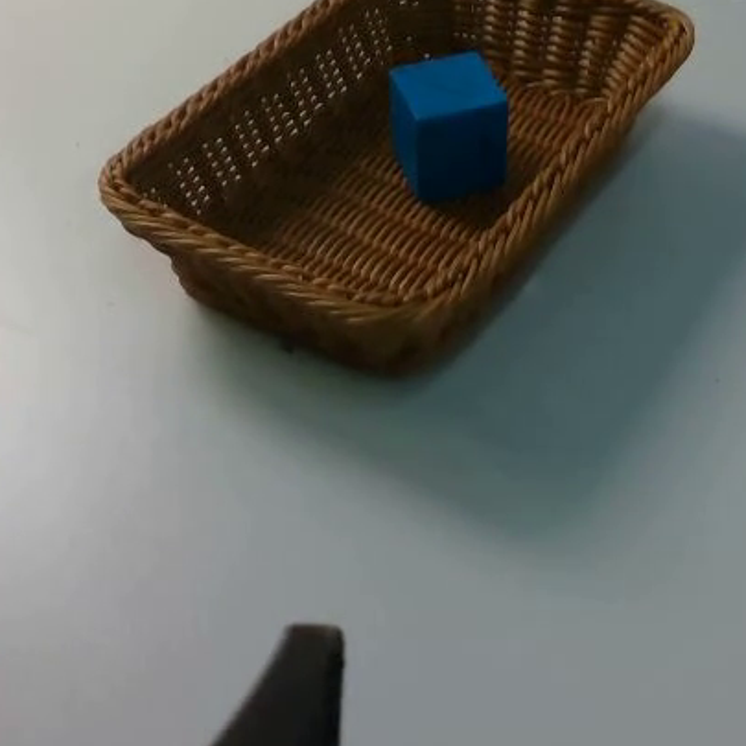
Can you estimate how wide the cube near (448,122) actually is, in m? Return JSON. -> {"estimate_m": 0.061}
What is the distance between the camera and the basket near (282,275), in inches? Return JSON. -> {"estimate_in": 18.6}
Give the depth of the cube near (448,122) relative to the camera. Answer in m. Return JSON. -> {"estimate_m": 0.552}
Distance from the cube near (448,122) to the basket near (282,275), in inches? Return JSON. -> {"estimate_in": 5.4}
